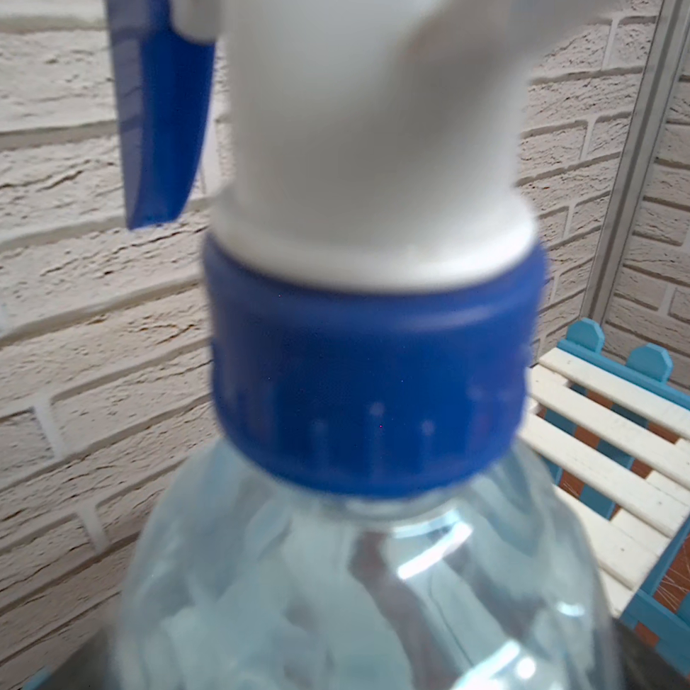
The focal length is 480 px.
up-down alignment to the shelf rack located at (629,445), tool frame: 3.8 centimetres down.
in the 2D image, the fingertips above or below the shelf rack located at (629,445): Below.
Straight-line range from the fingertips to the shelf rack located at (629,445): 17.0 centimetres.
